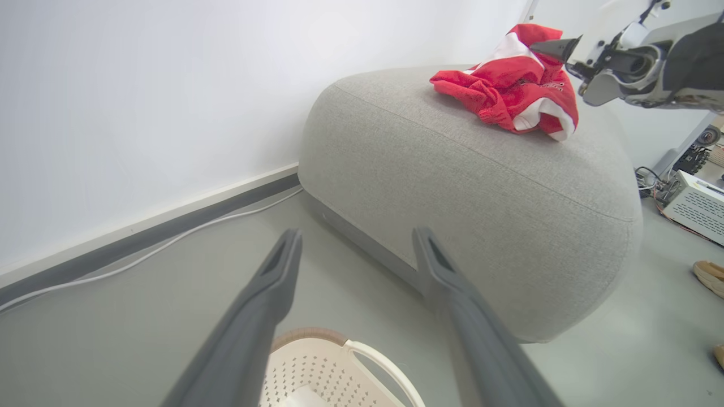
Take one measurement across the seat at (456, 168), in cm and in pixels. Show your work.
True span ≈ 53.8 cm
Endpoints: (320, 95), (632, 263)
Span in pixels = √((632 - 320)² + (263 - 95)²) = 354 px
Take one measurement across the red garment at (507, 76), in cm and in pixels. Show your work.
True span ≈ 15.0 cm
Endpoints: (499, 126), (517, 24)
Span in pixels = √((517 - 499)² + (126 - 24)²) = 104 px
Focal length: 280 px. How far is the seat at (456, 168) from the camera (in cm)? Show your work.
Distance = focal length × true span / span in pixels = 280 × 53.8 / 354 = 42.6 cm
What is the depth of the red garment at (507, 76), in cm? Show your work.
Distance = focal length × true span / span in pixels = 280 × 15.0 / 104 = 40.4 cm
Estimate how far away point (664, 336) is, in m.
0.636
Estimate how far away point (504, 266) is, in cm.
38.0
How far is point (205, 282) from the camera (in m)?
0.511
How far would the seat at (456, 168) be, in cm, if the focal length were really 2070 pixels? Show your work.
Distance = focal length × true span / span in pixels = 2070 × 53.8 / 354 = 314.6 cm
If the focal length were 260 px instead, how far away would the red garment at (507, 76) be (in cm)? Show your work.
Distance = focal length × true span / span in pixels = 260 × 15.0 / 104 = 37.5 cm
